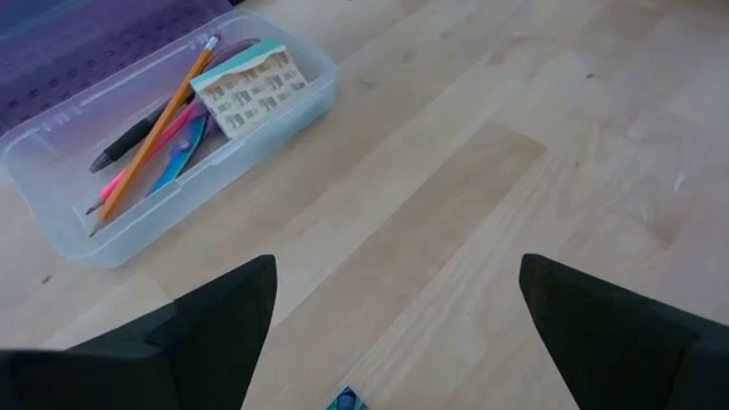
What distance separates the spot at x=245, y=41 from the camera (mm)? 315 millimeters or so.
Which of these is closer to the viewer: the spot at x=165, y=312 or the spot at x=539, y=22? Closer: the spot at x=165, y=312
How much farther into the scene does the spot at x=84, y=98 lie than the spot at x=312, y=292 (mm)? Around 51 millimeters deeper.
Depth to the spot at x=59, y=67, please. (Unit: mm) Somewhere near 313 millimeters.
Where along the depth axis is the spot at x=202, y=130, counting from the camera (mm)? The depth is 278 millimeters.
